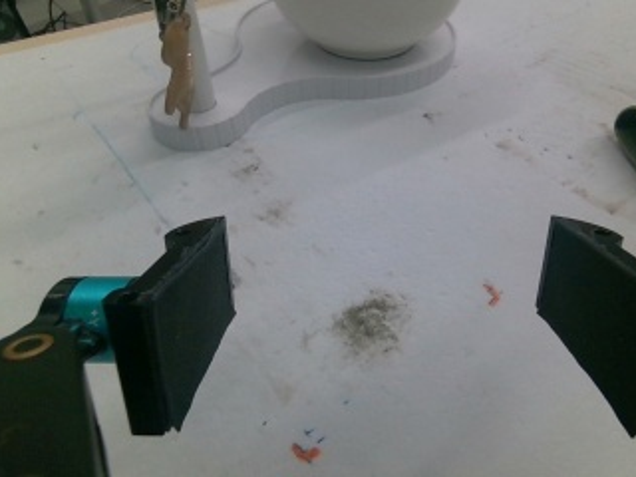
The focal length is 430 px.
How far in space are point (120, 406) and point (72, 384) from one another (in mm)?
103

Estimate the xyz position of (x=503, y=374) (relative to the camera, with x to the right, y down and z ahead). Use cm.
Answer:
(7.0, 5.1, 15.7)

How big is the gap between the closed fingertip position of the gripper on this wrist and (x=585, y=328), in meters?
0.05

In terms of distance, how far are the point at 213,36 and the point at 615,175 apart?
0.30 meters

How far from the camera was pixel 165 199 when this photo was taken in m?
0.23

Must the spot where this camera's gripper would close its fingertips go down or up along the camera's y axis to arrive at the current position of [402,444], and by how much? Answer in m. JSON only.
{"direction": "down", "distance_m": 0.061}

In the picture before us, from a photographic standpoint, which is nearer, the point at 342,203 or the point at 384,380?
the point at 384,380

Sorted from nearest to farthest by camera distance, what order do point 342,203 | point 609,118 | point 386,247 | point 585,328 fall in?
point 585,328, point 386,247, point 342,203, point 609,118

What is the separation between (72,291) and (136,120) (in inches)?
8.71

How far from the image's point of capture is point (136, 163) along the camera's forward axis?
247 millimetres

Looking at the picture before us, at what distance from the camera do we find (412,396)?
153 millimetres

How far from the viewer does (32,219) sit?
0.22 metres

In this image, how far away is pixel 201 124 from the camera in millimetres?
248

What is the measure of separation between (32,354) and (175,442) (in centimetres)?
9.5

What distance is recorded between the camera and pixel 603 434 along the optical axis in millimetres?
141

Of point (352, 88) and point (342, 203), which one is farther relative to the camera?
point (352, 88)

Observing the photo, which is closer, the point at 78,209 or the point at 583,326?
the point at 583,326

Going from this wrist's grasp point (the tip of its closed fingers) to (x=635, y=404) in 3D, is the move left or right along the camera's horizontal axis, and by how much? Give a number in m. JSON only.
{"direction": "right", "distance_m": 0.038}

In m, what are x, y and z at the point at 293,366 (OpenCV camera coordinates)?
(-0.009, 0.048, 0.163)

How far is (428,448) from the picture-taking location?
0.463ft

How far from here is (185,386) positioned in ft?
0.27

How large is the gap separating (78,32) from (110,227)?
0.25 meters

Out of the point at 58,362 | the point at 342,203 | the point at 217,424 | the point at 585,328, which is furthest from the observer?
the point at 342,203

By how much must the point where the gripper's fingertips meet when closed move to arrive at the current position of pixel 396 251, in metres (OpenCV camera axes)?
(0.019, -0.001, 0.087)

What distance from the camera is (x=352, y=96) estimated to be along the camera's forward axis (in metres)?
0.29

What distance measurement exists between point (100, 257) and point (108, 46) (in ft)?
0.75

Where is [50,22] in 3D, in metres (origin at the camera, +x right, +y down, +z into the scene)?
(-1.084, -0.878, 1.823)
